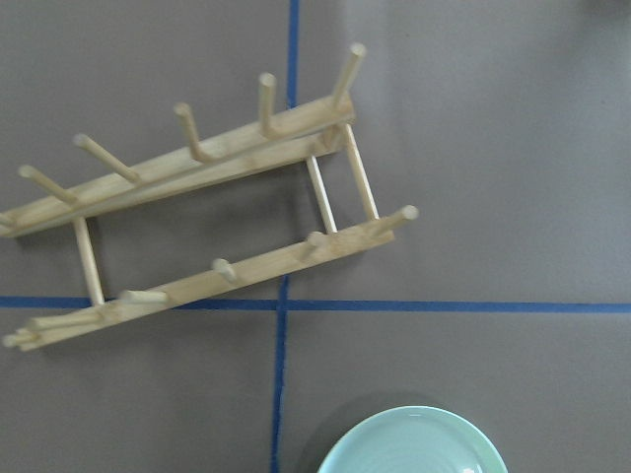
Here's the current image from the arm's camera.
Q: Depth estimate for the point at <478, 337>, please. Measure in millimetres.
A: 443 mm.
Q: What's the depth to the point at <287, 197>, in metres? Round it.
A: 0.44 m.
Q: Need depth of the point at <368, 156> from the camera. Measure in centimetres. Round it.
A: 46 cm.
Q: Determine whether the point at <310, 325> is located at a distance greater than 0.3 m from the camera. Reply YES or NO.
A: YES.
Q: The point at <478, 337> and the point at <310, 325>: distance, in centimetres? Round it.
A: 16 cm.
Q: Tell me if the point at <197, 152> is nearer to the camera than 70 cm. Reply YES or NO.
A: YES.
